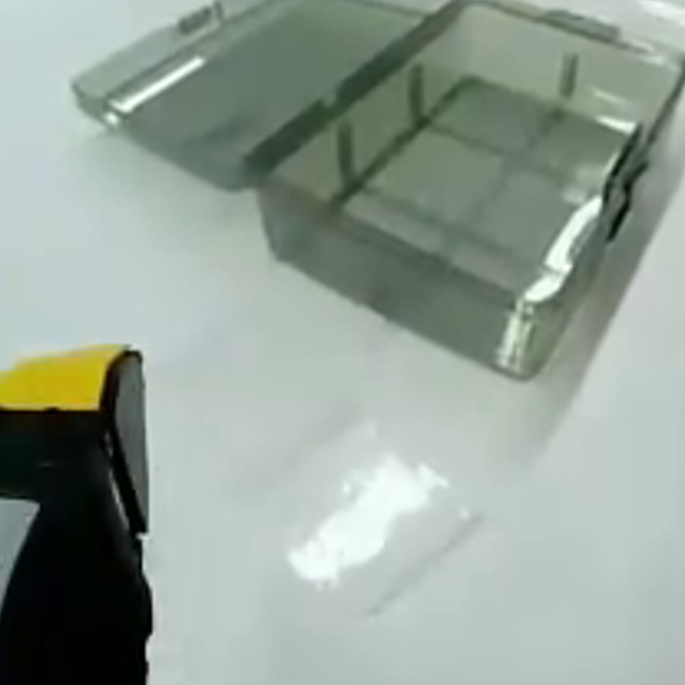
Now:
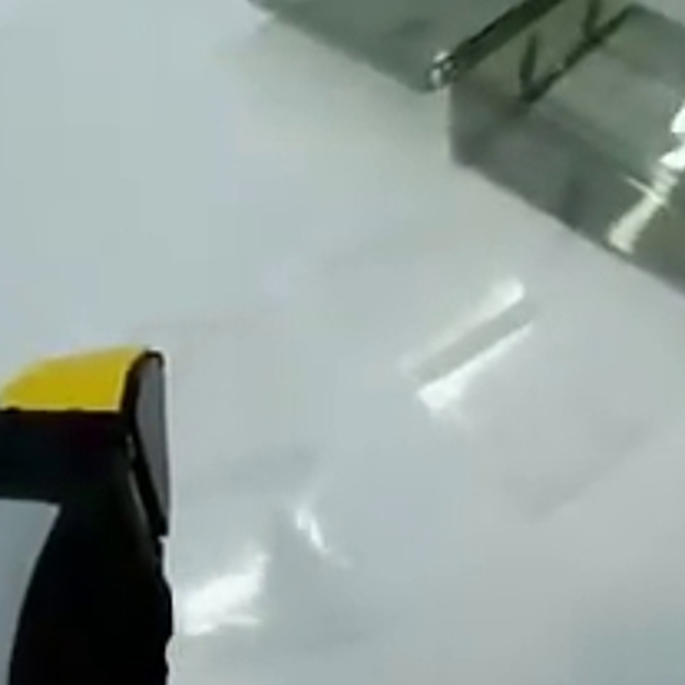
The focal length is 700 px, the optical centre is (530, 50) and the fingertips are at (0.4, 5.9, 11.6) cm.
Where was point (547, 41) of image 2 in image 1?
[363, 128]
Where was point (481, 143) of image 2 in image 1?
[299, 240]
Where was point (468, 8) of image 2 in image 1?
[287, 101]
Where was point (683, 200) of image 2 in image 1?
[508, 279]
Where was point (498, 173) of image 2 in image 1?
[315, 269]
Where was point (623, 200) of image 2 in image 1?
[443, 286]
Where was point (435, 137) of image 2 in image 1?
[252, 237]
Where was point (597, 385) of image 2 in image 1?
[417, 480]
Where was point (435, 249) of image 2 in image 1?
[253, 351]
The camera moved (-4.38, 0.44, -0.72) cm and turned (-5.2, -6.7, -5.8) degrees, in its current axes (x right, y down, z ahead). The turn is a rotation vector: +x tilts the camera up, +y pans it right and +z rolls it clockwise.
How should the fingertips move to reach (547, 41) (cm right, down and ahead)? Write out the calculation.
Same point in image 1: (363, 128)
Lens distortion: small
Corrected for the turn = (363, 128) rotated by (5.2, 6.7, 5.8) degrees = (444, 51)
Parallax in x = 444 - 547 = -103 px
Pixels from centre = 444 - 530 = -86 px
Depth = (focal length * move right - pixels from centre * move ahead) / parallax = (700 * (-4.38) - (-86) * (-0.72)) / (-103) = (-3066 - 61.92) / (-103) = -3127.92 / (-103) = 30.4 cm
Right of the camera = (x - centre x) * depth / focal length = (547 - 530) * 30.4 / 700 = 0.7 cm
Down from the camera = (y - centre y) * depth / focal length = (41 - 50) * 30.4 / 700 = -0.4 cm
Offset = (right, down, depth) - fingertips = (0.7, -0.4, 30.4) - (0.4, 5.9, 11.6) = (0.3, -6.3, 18.8) cm
Between the fingers? no
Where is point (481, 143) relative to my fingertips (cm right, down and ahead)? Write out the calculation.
Same point in image 1: (299, 240)
Lens distortion: too large to triangulate
Depth by eye ≈ 25.0 cm
Right of the camera = (x - centre x) * depth / focal length = (481 - 530) * 25.0 / 700 = -1.8 cm
Down from the camera = (y - centre y) * depth / focal length = (143 - 50) * 25.0 / 700 = 3.3 cm
Offset = (right, down, depth) - fingertips = (-1.8, 3.3, 25.0) - (0.4, 5.9, 11.6) = (-2.2, -2.6, 13.4) cm
Between the fingers? no
